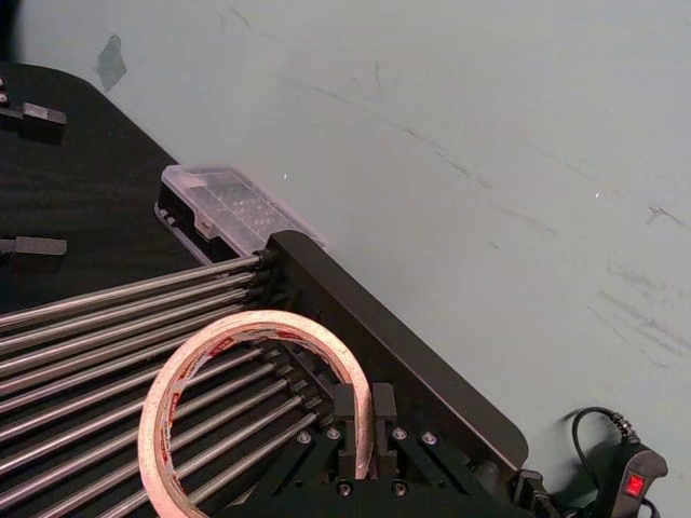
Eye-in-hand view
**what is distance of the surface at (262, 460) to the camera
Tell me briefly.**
Looking through the camera, the surface at (262, 460) is about 25.5 centimeters away.

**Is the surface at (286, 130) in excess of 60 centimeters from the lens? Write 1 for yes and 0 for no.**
0

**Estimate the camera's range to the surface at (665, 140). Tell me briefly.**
In camera coordinates, the surface at (665, 140) has a depth of 24.9 centimeters.

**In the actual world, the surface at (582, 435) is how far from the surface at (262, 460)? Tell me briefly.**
The distance of the surface at (582, 435) from the surface at (262, 460) is about 23.1 centimeters.

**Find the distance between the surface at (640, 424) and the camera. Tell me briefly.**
The distance from the camera to the surface at (640, 424) is 28.6 centimeters.

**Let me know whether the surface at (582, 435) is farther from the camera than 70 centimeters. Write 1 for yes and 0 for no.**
0

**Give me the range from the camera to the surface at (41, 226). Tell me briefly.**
The depth of the surface at (41, 226) is 35.2 centimeters.

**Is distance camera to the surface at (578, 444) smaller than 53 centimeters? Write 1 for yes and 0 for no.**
1

